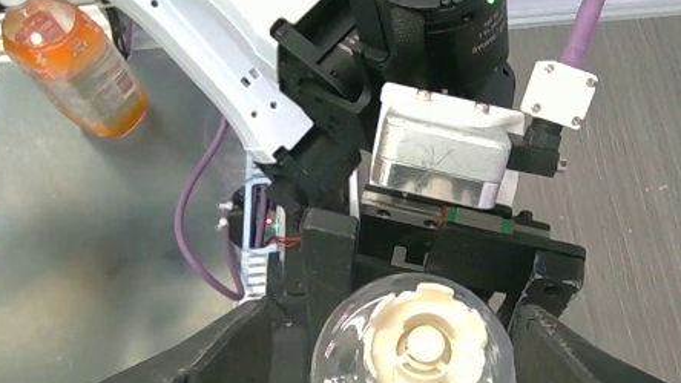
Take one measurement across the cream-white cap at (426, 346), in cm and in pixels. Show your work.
Actual size ≈ 3.4 cm
Endpoints: (362, 339), (486, 353)
Size in the image = sqrt((486 - 362)^2 + (353 - 339)^2) = 125 px
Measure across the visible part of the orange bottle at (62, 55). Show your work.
Actual size ≈ 8.4 cm
Endpoints: (36, 80), (96, 24)
Size in the image = sqrt((96 - 36)^2 + (80 - 24)^2) = 82 px
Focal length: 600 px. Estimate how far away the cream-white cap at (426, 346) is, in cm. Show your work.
Depth = focal length * actual size / size in the image = 600 * 3.4 / 125 = 16.3 cm
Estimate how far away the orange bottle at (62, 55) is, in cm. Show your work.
Depth = focal length * actual size / size in the image = 600 * 8.4 / 82 = 61.5 cm
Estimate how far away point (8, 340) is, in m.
0.62
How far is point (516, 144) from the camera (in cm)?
19.8
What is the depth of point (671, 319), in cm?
59.4
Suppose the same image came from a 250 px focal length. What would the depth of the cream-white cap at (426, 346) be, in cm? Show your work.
Depth = focal length * actual size / size in the image = 250 * 3.4 / 125 = 6.8 cm
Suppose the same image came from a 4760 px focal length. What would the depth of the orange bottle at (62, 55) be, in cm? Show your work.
Depth = focal length * actual size / size in the image = 4760 * 8.4 / 82 = 487.6 cm
